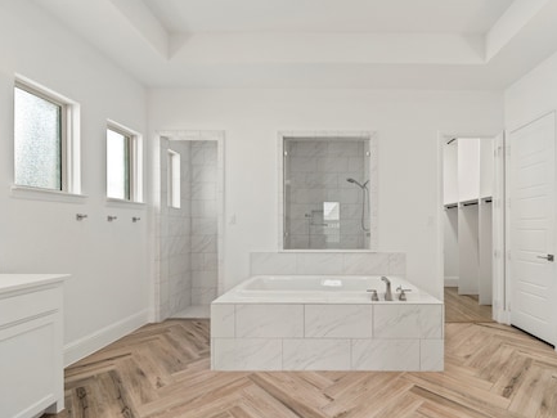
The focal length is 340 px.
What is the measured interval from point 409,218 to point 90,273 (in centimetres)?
312

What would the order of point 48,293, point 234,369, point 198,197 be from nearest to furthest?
point 48,293 → point 234,369 → point 198,197

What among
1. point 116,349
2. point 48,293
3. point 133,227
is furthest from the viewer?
point 133,227

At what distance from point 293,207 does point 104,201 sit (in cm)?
189

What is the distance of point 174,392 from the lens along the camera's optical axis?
2209mm

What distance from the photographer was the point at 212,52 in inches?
135

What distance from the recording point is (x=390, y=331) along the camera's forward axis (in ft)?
7.72

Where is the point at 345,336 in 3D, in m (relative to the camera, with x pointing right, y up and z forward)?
(0.50, -0.93, 2.40)

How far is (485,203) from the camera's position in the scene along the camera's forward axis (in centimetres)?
426

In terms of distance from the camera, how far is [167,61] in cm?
345

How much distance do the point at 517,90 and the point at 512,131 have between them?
0.41 meters

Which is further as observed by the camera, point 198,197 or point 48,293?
point 198,197

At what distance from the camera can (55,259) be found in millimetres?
2709

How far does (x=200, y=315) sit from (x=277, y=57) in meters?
2.93

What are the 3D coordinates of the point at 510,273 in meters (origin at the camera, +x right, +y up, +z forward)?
(2.46, -0.68, 3.29)

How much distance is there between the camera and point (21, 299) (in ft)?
6.04

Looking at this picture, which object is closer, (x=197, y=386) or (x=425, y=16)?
(x=197, y=386)

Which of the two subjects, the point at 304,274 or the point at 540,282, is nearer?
the point at 540,282

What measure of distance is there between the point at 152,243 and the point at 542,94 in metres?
4.21

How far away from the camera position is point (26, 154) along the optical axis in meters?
2.65

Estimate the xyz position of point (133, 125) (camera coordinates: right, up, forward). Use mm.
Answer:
(-1462, 852, 3872)

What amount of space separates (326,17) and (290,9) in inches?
12.5

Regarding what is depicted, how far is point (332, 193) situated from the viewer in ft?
13.9
